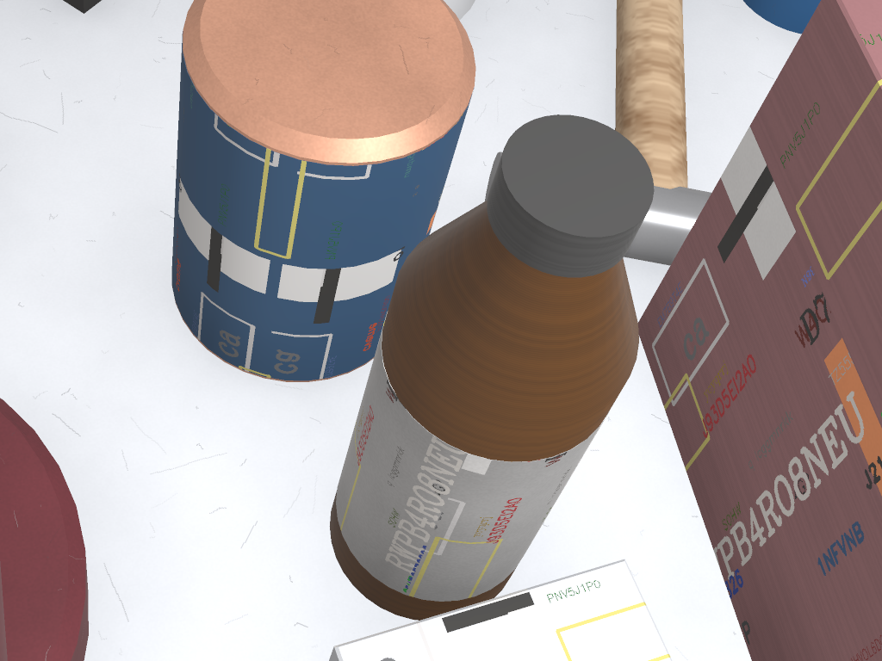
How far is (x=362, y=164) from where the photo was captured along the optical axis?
320 millimetres

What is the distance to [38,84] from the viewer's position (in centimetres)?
45.0

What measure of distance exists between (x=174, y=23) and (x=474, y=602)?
0.237 meters

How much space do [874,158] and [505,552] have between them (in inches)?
5.16

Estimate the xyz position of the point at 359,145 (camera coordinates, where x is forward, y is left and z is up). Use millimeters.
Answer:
(319, 19, 44)

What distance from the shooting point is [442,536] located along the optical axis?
1.075 feet

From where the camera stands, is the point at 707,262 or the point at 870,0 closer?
the point at 870,0

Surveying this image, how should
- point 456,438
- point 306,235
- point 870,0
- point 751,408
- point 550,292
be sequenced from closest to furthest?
1. point 550,292
2. point 456,438
3. point 870,0
4. point 306,235
5. point 751,408

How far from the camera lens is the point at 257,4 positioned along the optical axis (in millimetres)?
336

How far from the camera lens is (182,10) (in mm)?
481

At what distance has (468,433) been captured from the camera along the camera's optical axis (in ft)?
0.942

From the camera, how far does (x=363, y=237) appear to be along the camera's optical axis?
1.136 ft

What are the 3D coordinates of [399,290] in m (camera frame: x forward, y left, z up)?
(0.291, 0.009, 0.009)

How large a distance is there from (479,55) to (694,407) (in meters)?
0.167

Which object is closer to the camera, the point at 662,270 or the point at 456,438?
the point at 456,438

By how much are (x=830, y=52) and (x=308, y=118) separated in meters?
0.126

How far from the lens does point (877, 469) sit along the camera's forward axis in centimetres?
31.7

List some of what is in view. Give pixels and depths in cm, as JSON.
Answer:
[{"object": "bottle", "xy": [493, 372], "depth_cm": 27.5}]
